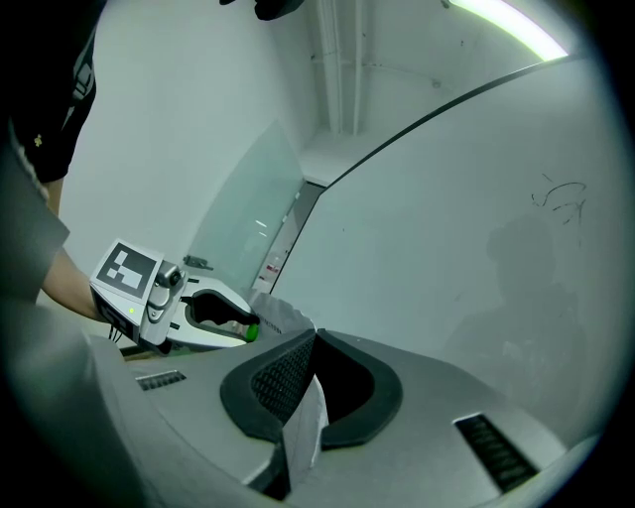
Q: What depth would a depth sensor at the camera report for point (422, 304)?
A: About 11.1 cm from the camera.
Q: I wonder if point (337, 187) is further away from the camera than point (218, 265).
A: No
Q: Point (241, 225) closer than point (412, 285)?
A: No
